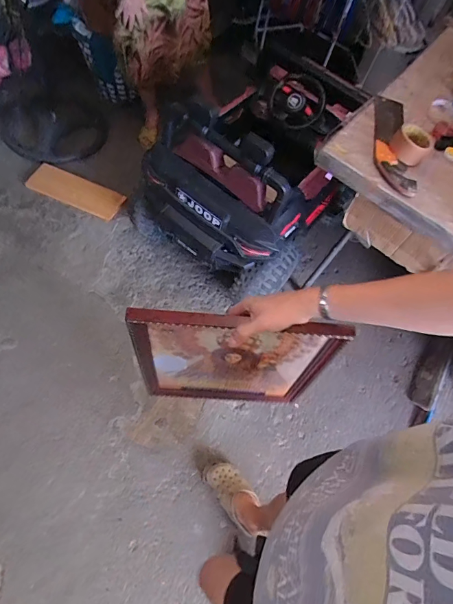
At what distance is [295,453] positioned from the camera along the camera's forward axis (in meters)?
1.35

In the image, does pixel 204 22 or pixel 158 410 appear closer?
pixel 158 410

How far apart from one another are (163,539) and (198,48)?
1879mm

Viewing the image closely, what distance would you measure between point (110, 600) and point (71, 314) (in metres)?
0.92

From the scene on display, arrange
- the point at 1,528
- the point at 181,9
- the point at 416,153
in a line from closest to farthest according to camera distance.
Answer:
the point at 416,153
the point at 1,528
the point at 181,9

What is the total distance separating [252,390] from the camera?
884 millimetres

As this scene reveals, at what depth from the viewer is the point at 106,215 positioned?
1689 mm

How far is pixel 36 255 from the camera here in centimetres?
154.8

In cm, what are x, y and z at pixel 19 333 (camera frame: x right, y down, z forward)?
(-74.7, 11.3, 138.8)

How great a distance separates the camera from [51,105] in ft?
6.19

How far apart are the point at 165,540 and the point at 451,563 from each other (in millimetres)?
1141

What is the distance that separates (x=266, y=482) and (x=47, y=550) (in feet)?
2.26

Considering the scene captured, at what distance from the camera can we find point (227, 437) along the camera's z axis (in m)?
1.34

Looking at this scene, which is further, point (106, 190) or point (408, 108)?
point (106, 190)

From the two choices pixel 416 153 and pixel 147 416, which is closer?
pixel 416 153

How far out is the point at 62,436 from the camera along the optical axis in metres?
1.26

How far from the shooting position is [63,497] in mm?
1190

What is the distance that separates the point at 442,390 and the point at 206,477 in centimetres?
98.5

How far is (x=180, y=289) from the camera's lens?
5.187 feet

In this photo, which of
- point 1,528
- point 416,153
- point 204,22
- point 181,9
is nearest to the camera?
point 416,153

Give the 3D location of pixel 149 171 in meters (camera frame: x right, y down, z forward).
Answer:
(-0.250, -0.428, 1.258)

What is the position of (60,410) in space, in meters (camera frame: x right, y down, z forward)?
(-0.558, 0.366, 1.294)

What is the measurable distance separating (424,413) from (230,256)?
988 mm
